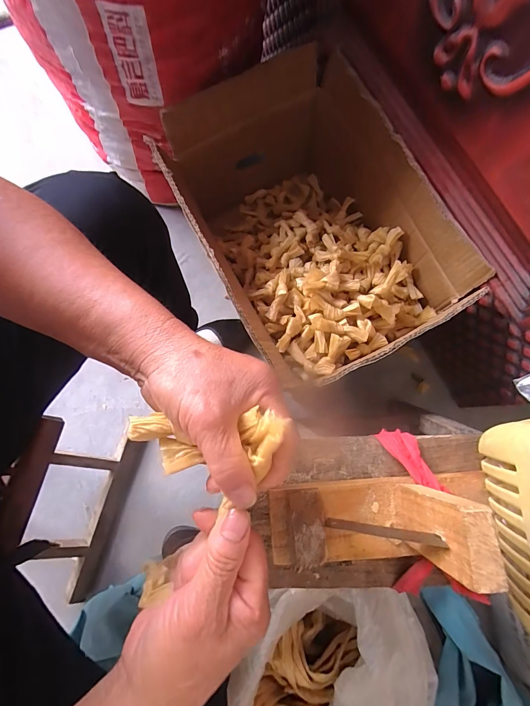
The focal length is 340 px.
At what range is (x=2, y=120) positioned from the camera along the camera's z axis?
944 millimetres

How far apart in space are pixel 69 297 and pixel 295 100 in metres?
0.541

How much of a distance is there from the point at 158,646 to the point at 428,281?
0.566 m

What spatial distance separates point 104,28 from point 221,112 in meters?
0.166

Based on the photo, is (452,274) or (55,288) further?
(452,274)

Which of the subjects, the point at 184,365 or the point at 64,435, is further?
the point at 64,435

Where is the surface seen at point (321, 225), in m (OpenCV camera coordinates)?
(0.103, -0.234, 0.622)

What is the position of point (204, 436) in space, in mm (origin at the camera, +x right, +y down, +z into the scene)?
(-33, 46, 187)

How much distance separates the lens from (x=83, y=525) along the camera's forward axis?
0.617m

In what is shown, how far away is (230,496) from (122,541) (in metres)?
0.565

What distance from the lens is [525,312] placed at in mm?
424

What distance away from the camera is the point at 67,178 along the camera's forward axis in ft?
0.971

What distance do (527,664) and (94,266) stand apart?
75.9cm

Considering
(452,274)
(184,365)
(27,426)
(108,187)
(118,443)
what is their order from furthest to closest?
(118,443), (452,274), (27,426), (108,187), (184,365)

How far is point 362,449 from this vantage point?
1.040ft

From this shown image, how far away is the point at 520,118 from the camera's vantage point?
33.0cm

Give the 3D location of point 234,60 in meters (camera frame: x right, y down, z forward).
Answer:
(-0.047, -0.457, 0.531)

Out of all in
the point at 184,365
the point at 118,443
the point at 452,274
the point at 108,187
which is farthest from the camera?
the point at 118,443

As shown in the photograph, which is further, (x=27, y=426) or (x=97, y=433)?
(x=97, y=433)

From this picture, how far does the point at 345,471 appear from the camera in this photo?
31.2 cm

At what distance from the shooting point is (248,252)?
59.9 centimetres

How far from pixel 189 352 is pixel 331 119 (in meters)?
0.578

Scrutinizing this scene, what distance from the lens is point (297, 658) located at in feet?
1.522
